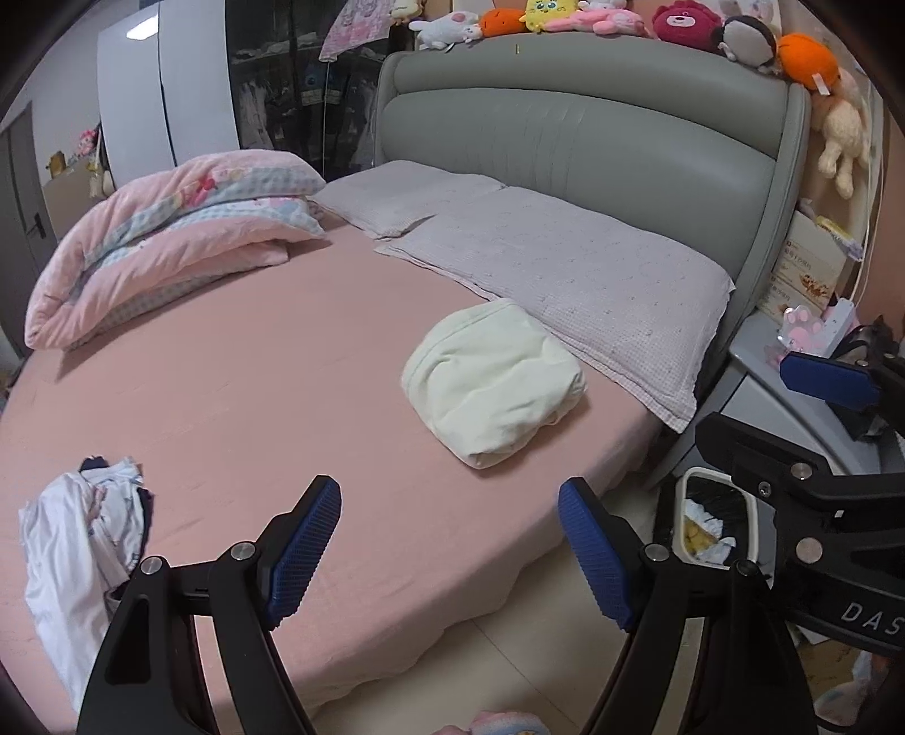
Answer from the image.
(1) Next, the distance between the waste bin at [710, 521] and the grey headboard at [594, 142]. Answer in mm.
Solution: 902 mm
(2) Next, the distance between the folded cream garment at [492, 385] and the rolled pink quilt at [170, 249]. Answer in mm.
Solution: 777 mm
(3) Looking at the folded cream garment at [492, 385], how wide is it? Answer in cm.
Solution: 18.3 cm
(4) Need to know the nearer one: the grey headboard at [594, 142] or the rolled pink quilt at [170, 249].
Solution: The rolled pink quilt
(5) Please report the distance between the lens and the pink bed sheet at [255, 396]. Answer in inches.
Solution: 17.3 in
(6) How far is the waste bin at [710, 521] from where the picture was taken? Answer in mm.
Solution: 474 mm
